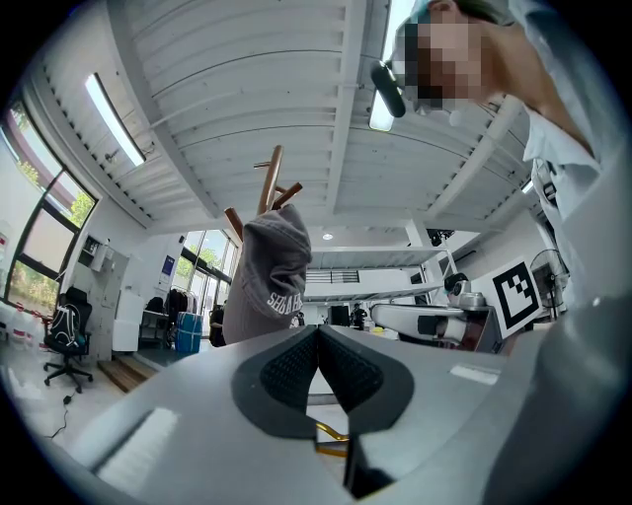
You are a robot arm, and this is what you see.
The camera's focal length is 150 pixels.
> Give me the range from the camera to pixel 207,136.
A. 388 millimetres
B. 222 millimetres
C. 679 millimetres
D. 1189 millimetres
D
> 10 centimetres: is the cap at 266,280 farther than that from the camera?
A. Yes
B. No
A
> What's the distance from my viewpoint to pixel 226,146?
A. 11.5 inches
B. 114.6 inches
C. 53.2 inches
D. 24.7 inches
C
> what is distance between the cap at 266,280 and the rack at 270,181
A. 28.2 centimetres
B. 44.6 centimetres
A
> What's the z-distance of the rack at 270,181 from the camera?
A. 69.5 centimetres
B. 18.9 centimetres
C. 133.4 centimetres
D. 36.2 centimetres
D
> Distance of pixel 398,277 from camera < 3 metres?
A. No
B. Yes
A
